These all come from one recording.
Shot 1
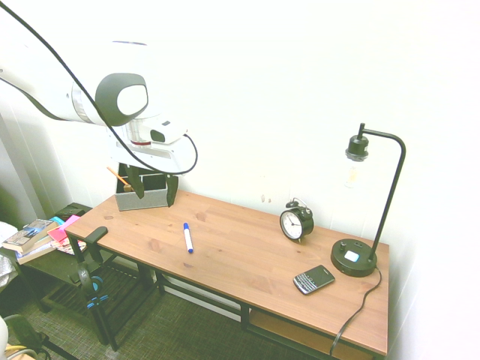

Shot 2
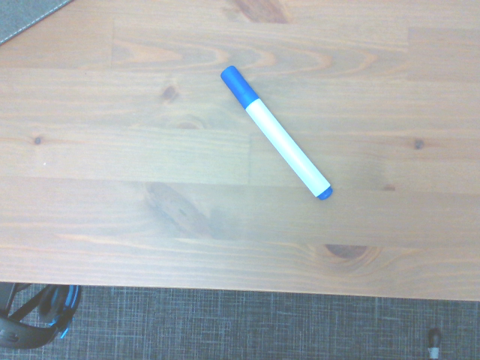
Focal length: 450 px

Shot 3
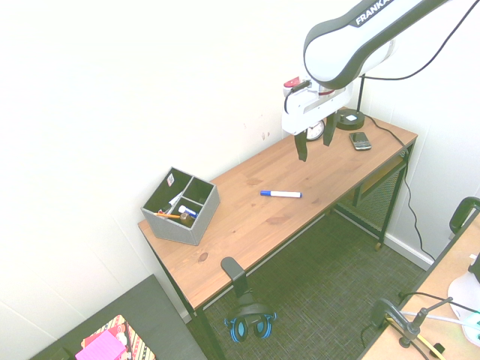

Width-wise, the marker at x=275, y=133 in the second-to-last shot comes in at 15 mm.
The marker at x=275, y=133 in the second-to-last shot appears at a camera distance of 368 mm.
